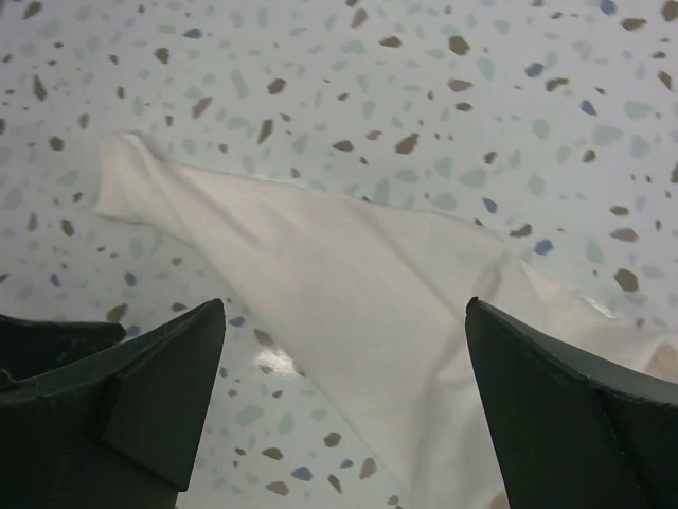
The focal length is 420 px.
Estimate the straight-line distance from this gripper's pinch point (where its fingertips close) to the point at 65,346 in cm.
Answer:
20.7

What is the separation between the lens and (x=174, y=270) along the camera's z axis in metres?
0.41

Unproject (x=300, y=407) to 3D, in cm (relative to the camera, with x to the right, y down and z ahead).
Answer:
(-4.3, 13.3, 37.7)

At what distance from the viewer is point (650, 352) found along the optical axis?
1.100 feet

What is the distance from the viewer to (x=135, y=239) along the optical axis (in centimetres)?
41.4

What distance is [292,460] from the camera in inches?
14.75

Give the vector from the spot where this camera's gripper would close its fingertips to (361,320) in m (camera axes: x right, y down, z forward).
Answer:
(0.014, 0.035, 0.224)

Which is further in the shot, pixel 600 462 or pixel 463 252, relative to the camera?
pixel 463 252

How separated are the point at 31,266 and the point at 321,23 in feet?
1.27

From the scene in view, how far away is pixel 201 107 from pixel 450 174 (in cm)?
25.2

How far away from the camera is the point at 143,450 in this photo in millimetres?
91

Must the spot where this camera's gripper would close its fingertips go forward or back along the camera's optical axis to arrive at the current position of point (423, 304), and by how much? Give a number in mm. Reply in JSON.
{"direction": "forward", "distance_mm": 217}

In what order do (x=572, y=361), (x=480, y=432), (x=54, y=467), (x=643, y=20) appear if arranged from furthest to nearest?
(x=643, y=20) > (x=480, y=432) > (x=572, y=361) > (x=54, y=467)

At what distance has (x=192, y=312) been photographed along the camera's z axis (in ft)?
0.43

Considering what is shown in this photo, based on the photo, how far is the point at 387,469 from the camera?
361 millimetres

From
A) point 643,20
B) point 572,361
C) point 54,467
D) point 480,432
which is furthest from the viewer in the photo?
point 643,20

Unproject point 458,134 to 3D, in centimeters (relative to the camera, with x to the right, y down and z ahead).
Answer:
(9.9, -11.4, 37.2)

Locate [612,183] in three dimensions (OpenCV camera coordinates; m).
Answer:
(0.225, -0.065, 0.349)

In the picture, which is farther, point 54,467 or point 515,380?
point 515,380

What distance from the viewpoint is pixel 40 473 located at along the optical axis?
6.3cm

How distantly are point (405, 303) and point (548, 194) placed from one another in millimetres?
155

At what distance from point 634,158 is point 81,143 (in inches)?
20.84

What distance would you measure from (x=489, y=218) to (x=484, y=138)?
72mm

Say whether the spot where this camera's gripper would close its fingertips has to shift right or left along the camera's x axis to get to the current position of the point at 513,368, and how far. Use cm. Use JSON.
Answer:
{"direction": "right", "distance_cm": 4.4}

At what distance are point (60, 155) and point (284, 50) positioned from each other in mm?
261

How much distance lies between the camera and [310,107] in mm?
395

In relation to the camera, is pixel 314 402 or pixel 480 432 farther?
pixel 314 402
